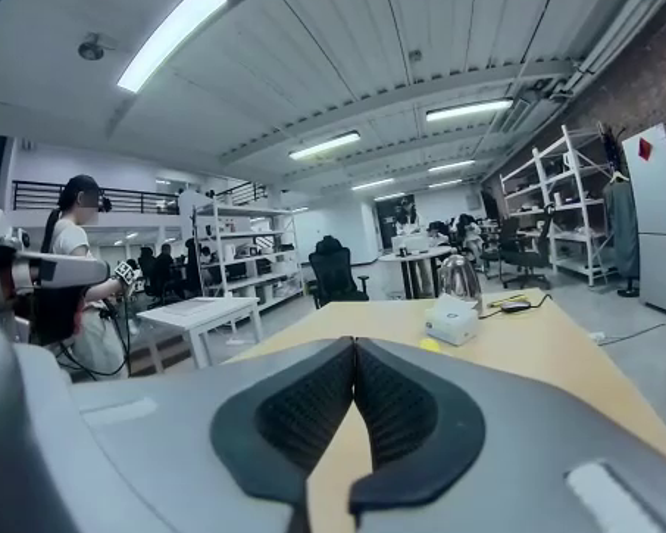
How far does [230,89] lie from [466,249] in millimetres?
4798

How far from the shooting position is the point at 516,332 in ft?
1.64

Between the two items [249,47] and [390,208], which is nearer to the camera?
[249,47]

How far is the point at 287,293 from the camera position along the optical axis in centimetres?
435.3

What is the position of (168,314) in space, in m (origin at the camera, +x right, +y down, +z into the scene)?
(-1.117, 0.355, 1.368)

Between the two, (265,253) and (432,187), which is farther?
(432,187)

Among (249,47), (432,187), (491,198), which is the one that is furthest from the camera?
(432,187)

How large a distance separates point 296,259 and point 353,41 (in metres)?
4.08

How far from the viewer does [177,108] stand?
1.97 m

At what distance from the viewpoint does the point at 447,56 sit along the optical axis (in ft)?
5.11

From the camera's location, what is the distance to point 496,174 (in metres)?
4.05

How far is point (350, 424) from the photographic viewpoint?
0.38 metres

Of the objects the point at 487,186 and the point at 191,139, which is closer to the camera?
the point at 191,139

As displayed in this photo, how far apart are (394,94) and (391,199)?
3.03 metres

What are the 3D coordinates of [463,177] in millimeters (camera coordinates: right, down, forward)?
(3039, -2004, 4343)

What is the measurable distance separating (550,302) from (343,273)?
2.26 m

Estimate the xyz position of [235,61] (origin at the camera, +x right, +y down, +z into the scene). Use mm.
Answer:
(-985, -1869, 1489)

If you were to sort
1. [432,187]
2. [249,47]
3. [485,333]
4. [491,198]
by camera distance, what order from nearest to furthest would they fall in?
[485,333] → [249,47] → [491,198] → [432,187]

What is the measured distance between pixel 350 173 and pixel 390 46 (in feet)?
10.86

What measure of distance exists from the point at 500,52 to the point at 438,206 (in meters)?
3.81

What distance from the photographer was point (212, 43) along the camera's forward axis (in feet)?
3.98

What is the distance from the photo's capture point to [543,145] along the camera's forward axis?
2.66m

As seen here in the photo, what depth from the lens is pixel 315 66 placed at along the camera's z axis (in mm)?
1736
